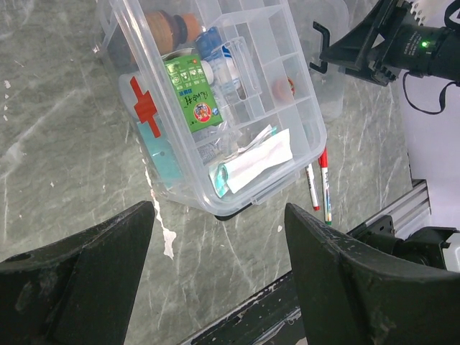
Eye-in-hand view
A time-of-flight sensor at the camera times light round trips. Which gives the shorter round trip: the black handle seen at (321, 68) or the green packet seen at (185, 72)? the green packet
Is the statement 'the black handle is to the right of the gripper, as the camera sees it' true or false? true
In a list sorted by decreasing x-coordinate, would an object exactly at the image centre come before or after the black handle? after
